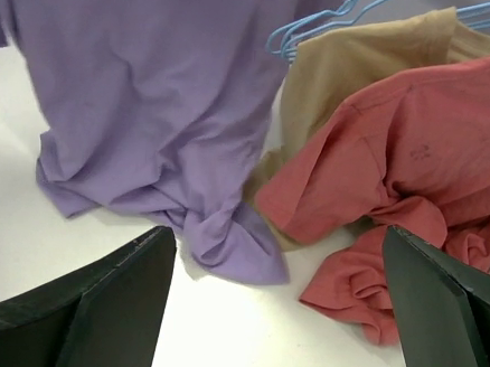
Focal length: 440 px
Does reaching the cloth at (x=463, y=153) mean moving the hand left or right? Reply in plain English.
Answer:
Relative to my fingers, the cloth at (x=463, y=153) is on my right.
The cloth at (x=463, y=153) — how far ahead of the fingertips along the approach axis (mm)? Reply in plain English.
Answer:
Only counting the approach direction, the cloth at (x=463, y=153) is forward of the fingertip plane by 242 millimeters.
